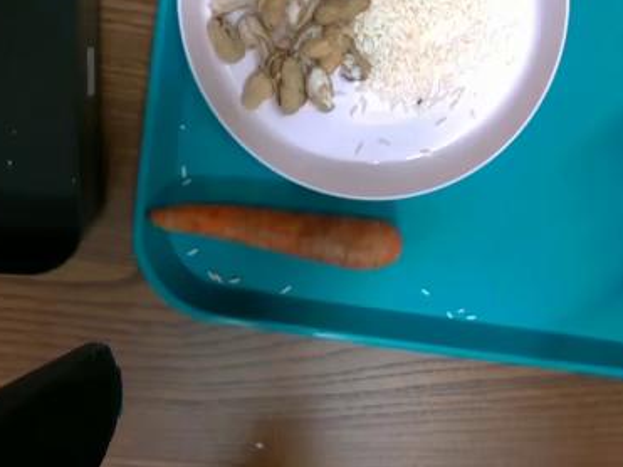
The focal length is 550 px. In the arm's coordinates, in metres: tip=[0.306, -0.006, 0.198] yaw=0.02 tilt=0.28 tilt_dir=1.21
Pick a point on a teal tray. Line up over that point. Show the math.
Teal tray: at (556, 252)
Where the gripper would land: (340, 175)
Offset right in the picture ≈ 0.125 m
Offset up in the picture ≈ -0.049 m
Picture right, in the arm's axes = (cos(yaw), sin(yaw)) = (cos(0.02), sin(0.02)) = (1.000, 0.020)
Picture up, in the arm's axes = (-sin(yaw), cos(yaw)) = (-0.020, 1.000)
Move = offset right * picture right + offset up * picture up = 0.125 * (1.000, 0.020) + (-0.049) * (-0.020, 1.000) = (0.126, -0.046) m
New position = tip + move = (0.306, -0.006) + (0.126, -0.046) = (0.432, -0.052) m
Distance to move = sqrt(0.126^2 + (-0.046)^2) = 0.134 m
Lined up already (within 0.02 m)? 0.134 >= 0.02, so no
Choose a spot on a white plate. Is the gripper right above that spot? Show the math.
White plate: at (376, 155)
Where the gripper would land: (340, 175)
Offset right in the picture ≈ 0.019 m
Offset up in the picture ≈ 0.010 m
Picture right, in the arm's axes = (cos(yaw), sin(yaw)) = (cos(0.02), sin(0.02)) = (1.000, 0.020)
Picture up, in the arm's axes = (-sin(yaw), cos(yaw)) = (-0.020, 1.000)
Move = offset right * picture right + offset up * picture up = 0.019 * (1.000, 0.020) + 0.010 * (-0.020, 1.000) = (0.019, 0.010) m
New position = tip + move = (0.306, -0.006) + (0.019, 0.010) = (0.325, 0.004) m
Distance to move = sqrt(0.019^2 + 0.010^2) = 0.021 m
Lined up (within 0.02 m)? 0.021 >= 0.02, so no
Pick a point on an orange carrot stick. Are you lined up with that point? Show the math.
Orange carrot stick: at (333, 239)
Where the gripper would land: (340, 175)
Offset right in the picture ≈ -0.005 m
Offset up in the picture ≈ -0.029 m
Picture right, in the arm's axes = (cos(yaw), sin(yaw)) = (cos(0.02), sin(0.02)) = (1.000, 0.020)
Picture up, in the arm's axes = (-sin(yaw), cos(yaw)) = (-0.020, 1.000)
Move = offset right * picture right + offset up * picture up = -0.005 * (1.000, 0.020) + (-0.029) * (-0.020, 1.000) = (-0.004, -0.029) m
New position = tip + move = (0.306, -0.006) + (-0.004, -0.029) = (0.302, -0.035) m
Distance to move = sqrt((-0.004)^2 + (-0.029)^2) = 0.029 m
Lined up (within 0.02 m)? 0.029 >= 0.02, so no
